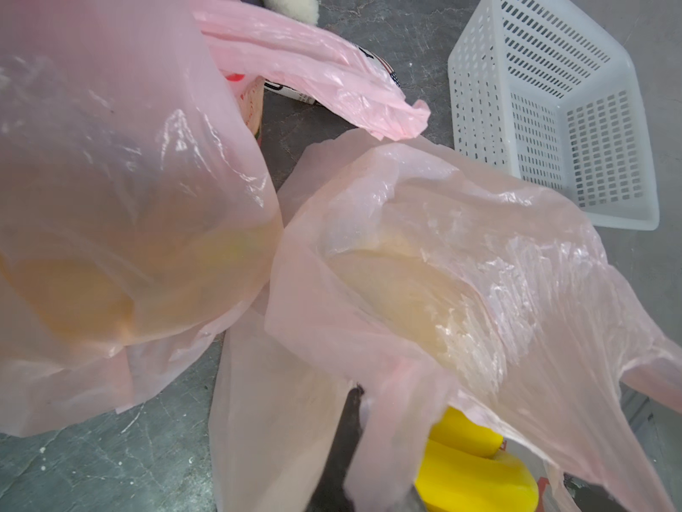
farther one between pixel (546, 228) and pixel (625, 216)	pixel (625, 216)
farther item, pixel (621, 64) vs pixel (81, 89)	pixel (621, 64)
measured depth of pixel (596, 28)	35 centimeters
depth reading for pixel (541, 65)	39 centimeters
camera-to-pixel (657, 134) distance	43 centimeters
